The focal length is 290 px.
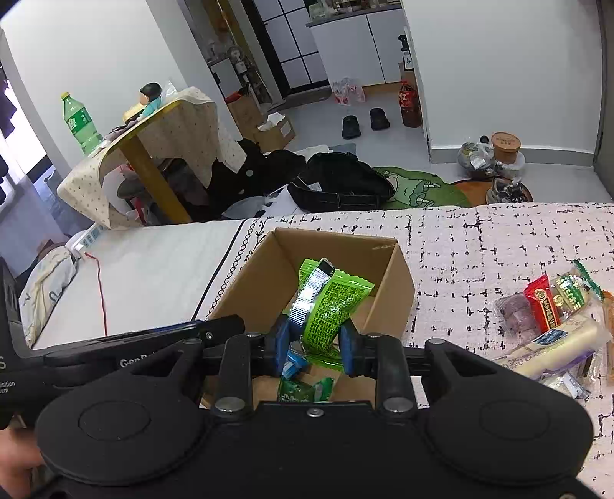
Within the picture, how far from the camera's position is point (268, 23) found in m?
2.259

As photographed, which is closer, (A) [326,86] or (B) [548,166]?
(B) [548,166]

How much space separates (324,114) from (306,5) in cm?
131.8

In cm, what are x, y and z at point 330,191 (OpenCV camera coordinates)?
(5.6, -21.7, 101.2)

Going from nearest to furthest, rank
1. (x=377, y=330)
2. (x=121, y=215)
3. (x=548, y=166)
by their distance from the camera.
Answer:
(x=377, y=330) → (x=121, y=215) → (x=548, y=166)

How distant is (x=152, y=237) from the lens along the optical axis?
0.647m

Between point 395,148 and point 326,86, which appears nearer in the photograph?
point 395,148

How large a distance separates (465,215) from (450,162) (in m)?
1.025

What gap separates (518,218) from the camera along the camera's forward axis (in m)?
0.326

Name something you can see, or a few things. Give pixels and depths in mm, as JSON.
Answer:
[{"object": "cardboard box", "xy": [399, 291], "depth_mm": 253}, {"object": "green snack packet", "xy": [326, 303], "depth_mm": 136}]

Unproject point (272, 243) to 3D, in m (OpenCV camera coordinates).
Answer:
(-0.051, -0.011, 0.337)

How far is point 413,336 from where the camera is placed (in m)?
0.287

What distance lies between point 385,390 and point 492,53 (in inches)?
51.23

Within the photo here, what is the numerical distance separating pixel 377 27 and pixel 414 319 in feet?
7.712

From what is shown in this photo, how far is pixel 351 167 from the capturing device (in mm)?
1092

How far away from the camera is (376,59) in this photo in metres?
1.925

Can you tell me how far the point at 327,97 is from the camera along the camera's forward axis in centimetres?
242.9

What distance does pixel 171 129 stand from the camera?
3.317 feet
